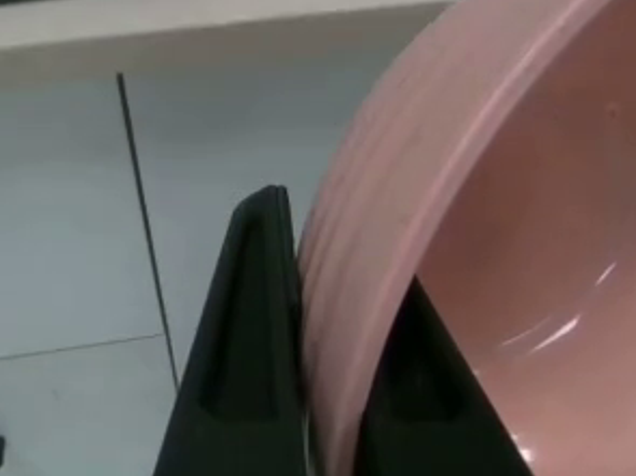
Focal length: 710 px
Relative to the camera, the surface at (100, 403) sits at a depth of 438 millimetres.
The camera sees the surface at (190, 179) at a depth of 300 millimetres.
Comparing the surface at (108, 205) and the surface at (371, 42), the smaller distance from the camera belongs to the surface at (371, 42).
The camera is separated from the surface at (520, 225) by 153 millimetres.
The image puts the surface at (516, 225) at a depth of 152 millimetres.
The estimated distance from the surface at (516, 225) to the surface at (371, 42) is 127 millimetres.
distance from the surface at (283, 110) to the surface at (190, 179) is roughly 52 millimetres
